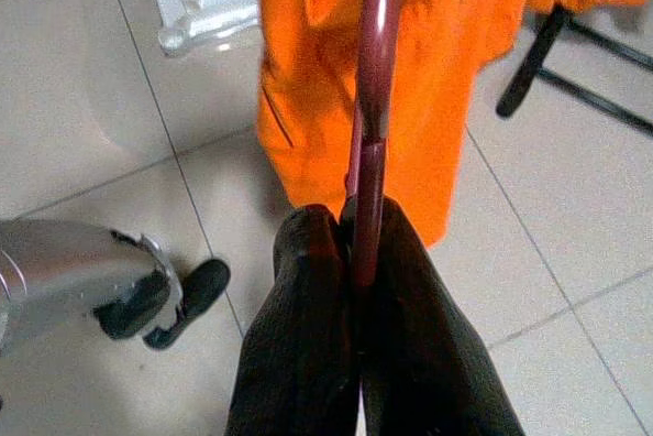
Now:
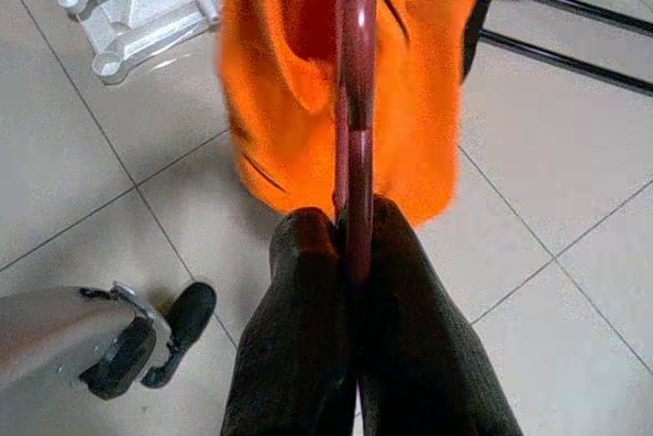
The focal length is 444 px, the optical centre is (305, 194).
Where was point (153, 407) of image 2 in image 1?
[150, 368]
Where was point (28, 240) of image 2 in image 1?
[67, 187]
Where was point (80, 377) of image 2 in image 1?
[94, 312]
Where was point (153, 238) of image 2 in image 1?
[182, 208]
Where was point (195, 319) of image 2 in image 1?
[206, 292]
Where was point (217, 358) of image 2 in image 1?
[219, 334]
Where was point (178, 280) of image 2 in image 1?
[198, 252]
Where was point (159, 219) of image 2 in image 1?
[191, 191]
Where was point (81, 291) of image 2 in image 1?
[112, 233]
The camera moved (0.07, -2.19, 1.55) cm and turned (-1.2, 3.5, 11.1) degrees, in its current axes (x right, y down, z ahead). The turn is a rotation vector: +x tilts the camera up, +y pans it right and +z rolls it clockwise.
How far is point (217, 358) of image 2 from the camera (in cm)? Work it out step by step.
In image 1: (219, 334)
Lens distortion: small
Corrected for the turn = (219, 334) rotated by (1.2, -3.5, -11.1) degrees = (219, 342)
Parallax in y = 342 - 358 = -16 px
Pixels from centre = 342 - 194 = 148 px
Depth = (focal length × move down - pixels from centre × move ahead) / parallax = (444 × (-2.19) - 148 × 1.55) / (-16) = (-972.36 - 229.4) / (-16) = -1201.76 / (-16) = 75.1 cm
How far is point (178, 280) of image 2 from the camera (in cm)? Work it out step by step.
In image 1: (198, 252)
Lens distortion: small
Corrected for the turn = (198, 252) rotated by (1.2, -3.5, -11.1) degrees = (182, 266)
Parallax in y = 266 - 280 = -14 px
Pixels from centre = 266 - 194 = 72 px
Depth = (focal length × move down - pixels from centre × move ahead) / parallax = (444 × (-2.19) - 72 × 1.55) / (-14) = (-972.36 - 111.6) / (-14) = -1083.96 / (-14) = 77.4 cm
